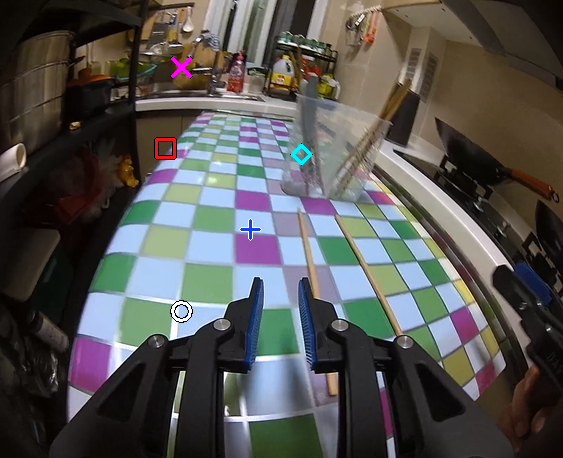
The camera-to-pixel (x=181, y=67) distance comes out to 825 mm.
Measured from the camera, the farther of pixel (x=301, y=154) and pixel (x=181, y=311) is pixel (x=301, y=154).
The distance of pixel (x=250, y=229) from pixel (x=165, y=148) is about 797 mm.
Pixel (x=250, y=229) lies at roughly 256 mm from the camera.
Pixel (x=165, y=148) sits 799 mm from the camera.
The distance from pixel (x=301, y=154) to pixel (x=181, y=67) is 1074 mm.
